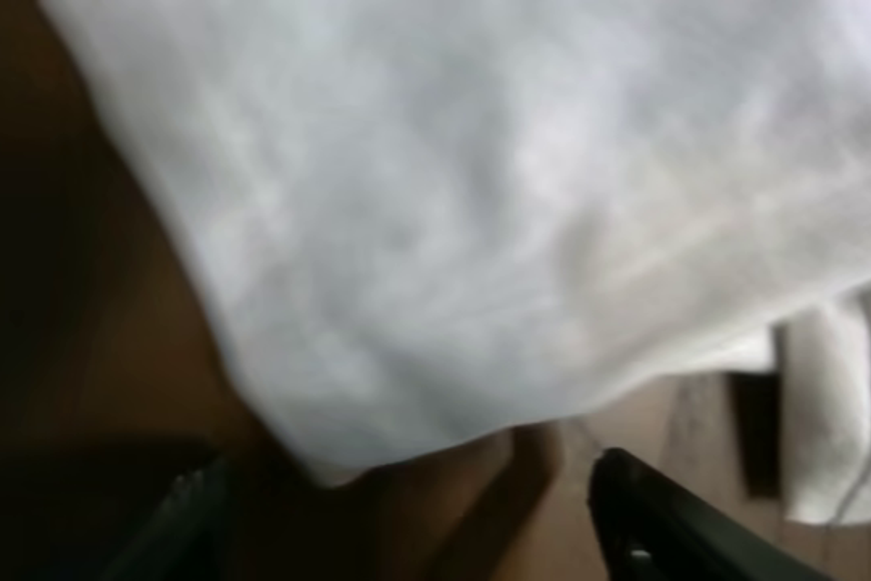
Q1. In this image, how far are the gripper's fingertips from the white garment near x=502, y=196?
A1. roughly 2.1 in

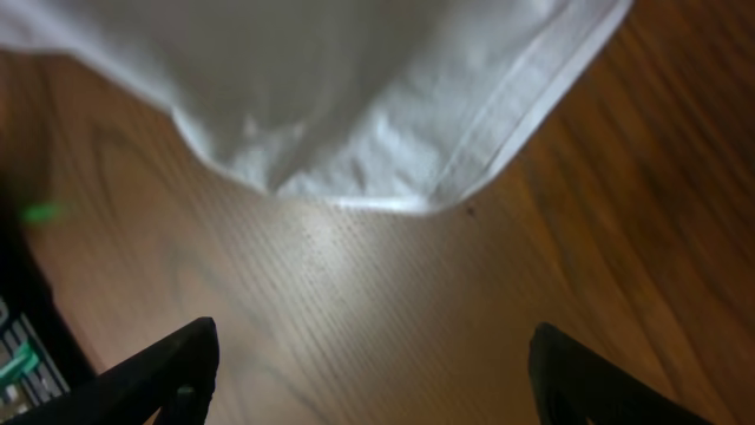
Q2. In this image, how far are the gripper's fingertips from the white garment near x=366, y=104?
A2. roughly 6.1 in

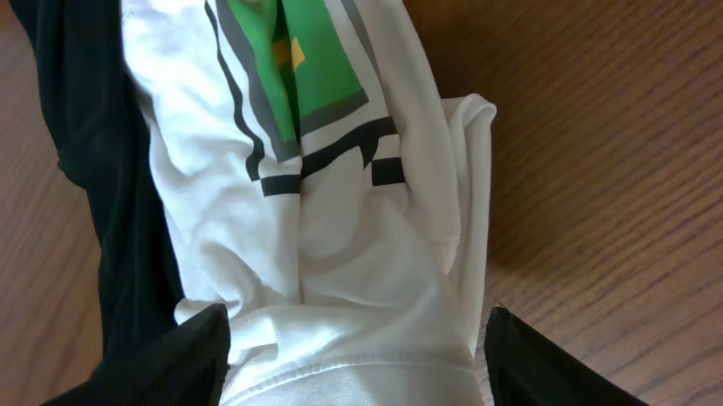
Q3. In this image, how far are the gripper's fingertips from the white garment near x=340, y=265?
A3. roughly 1.2 in

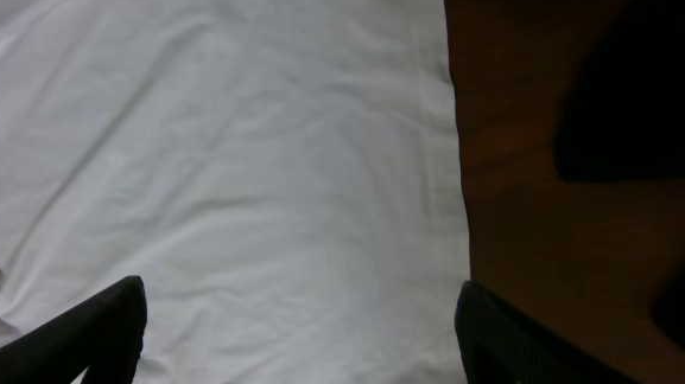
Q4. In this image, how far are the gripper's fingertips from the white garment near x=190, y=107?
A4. roughly 7.9 in

